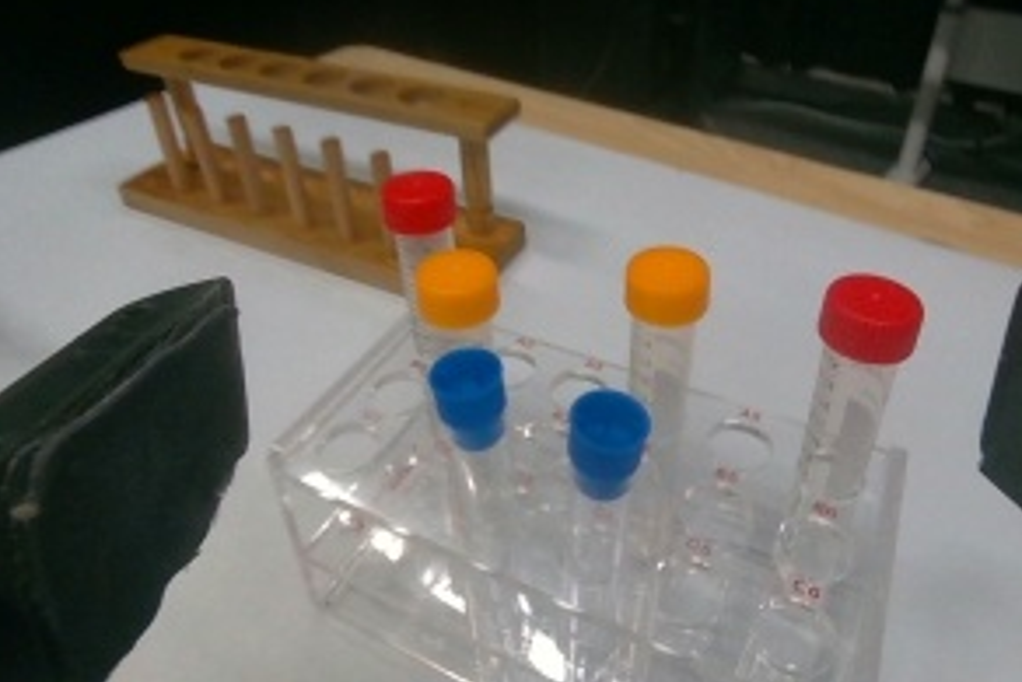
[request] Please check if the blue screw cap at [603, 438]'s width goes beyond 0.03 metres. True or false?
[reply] false
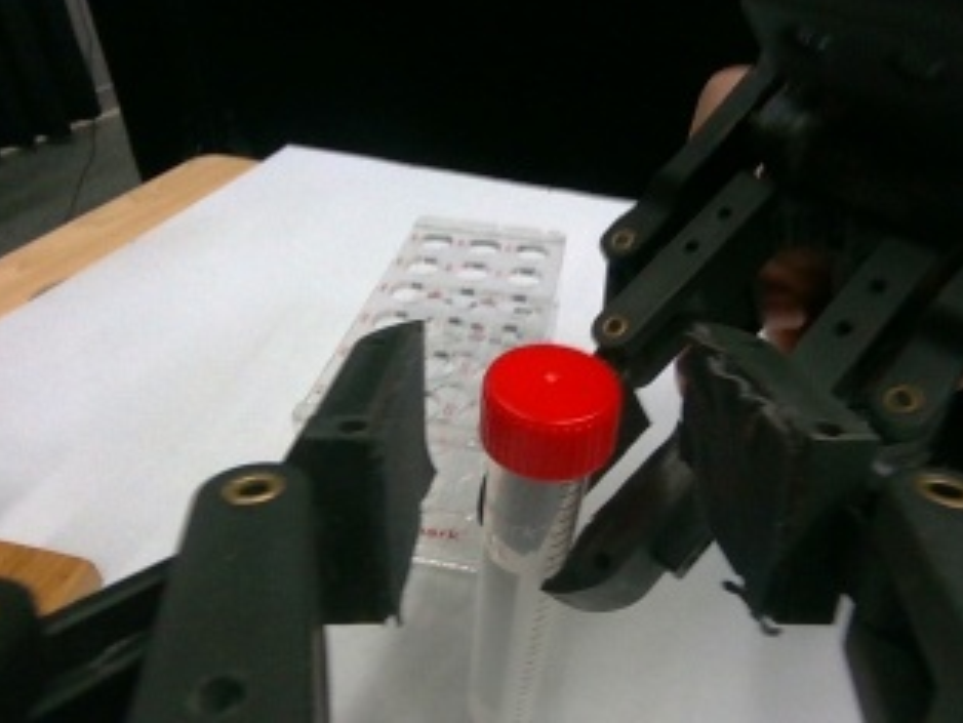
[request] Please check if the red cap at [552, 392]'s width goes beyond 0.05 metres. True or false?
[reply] false
